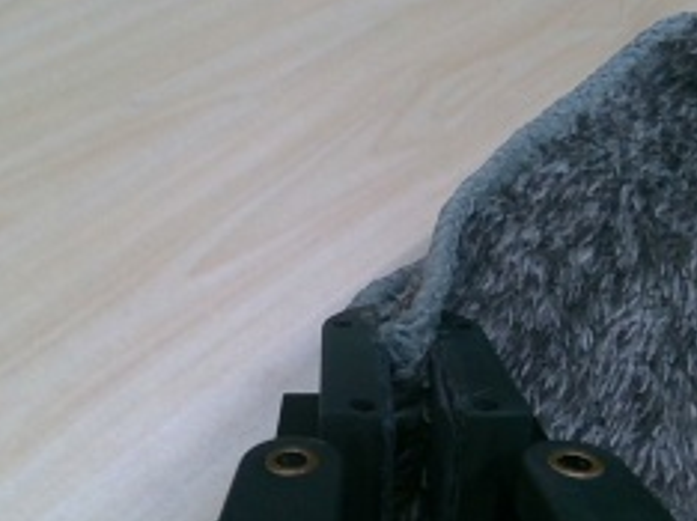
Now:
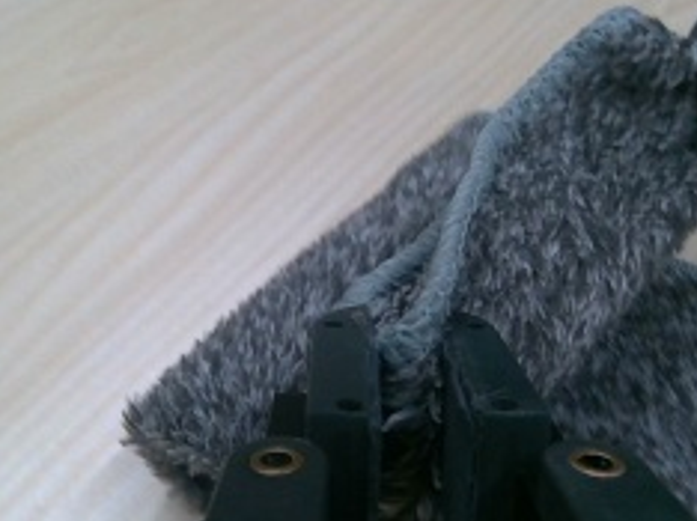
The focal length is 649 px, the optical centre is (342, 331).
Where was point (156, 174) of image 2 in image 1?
hidden
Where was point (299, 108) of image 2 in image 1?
hidden
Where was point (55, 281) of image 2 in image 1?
hidden
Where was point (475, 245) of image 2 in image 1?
moved
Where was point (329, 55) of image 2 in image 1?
out of view
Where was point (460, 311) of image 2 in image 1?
moved
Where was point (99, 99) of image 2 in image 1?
[417, 192]
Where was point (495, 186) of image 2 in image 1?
moved
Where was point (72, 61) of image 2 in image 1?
[380, 130]
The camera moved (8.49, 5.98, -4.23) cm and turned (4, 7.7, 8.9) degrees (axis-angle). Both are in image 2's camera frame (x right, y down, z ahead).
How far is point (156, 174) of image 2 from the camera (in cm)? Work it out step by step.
In image 1: hidden, so can't triangulate
Depth ≈ 23.0 cm
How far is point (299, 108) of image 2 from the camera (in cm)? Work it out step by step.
In image 1: hidden, so can't triangulate
Depth ≈ 25.2 cm
